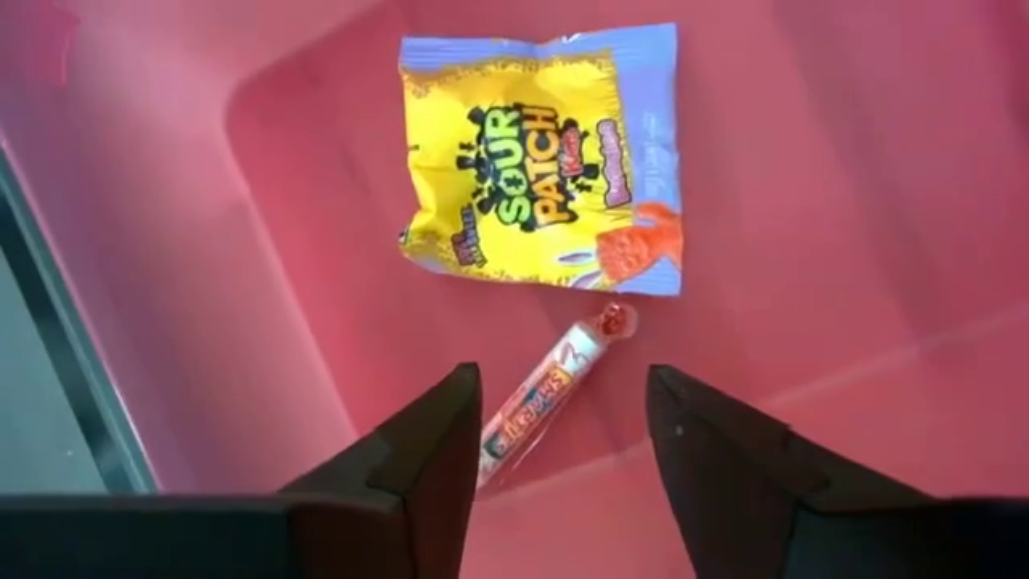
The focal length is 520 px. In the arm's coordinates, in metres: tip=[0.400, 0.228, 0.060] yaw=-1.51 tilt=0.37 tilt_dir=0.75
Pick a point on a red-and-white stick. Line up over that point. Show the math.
Red-and-white stick: pixel (539, 404)
Where the gripper would land: (593, 344)
Gap right in the image ~ -0.017 m
Gap up in the image ~ -0.020 m
Image right, in the arm's axes = (cos(yaw), sin(yaw)) = (cos(-1.51), sin(-1.51)) = (0.061, -0.998)
Image up, in the arm's axes = (-sin(yaw), cos(yaw)) = (0.998, 0.061)
Move = gap right * image right + gap up * image up = -0.017 * (0.061, -0.998) + (-0.020) * (0.998, 0.061) = (-0.021, 0.016) m
Target = tip + move = (0.400, 0.228) + (-0.021, 0.016) = (0.379, 0.244) m
Distance to move = sqrt((-0.021)**2 + 0.016**2) = 0.026 m
Already lined up (within 0.02 m)? 0.026 >= 0.02, so no
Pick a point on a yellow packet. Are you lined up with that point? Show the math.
Yellow packet: pixel (539, 161)
Where the gripper would land: (593, 344)
Gap right in the image ~ -0.015 m
Gap up in the image ~ 0.055 m
Image right, in the arm's axes = (cos(yaw), sin(yaw)) = (cos(-1.51), sin(-1.51)) = (0.061, -0.998)
Image up, in the arm's axes = (-sin(yaw), cos(yaw)) = (0.998, 0.061)
Move = gap right * image right + gap up * image up = -0.015 * (0.061, -0.998) + 0.055 * (0.998, 0.061) = (0.054, 0.018) m
Target = tip + move = (0.400, 0.228) + (0.054, 0.018) = (0.454, 0.246) m
Distance to move = sqrt(0.054**2 + 0.018**2) = 0.057 m
Lined up (within 0.02 m)? 0.057 >= 0.02, so no
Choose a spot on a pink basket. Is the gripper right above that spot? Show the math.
Pink basket: pixel (836, 211)
Where the gripper would land: (593, 344)
Gap right in the image ~ 0.071 m
Gap up in the image ~ 0.041 m
Image right, in the arm's axes = (cos(yaw), sin(yaw)) = (cos(-1.51), sin(-1.51)) = (0.061, -0.998)
Image up, in the arm's axes = (-sin(yaw), cos(yaw)) = (0.998, 0.061)
Move = gap right * image right + gap up * image up = 0.071 * (0.061, -0.998) + 0.041 * (0.998, 0.061) = (0.045, -0.068) m
Target = tip + move = (0.400, 0.228) + (0.045, -0.068) = (0.445, 0.160) m
Distance to move = sqrt(0.045**2 + (-0.068)**2) = 0.082 m
Lined up (within 0.02 m)? 0.082 >= 0.02, so no
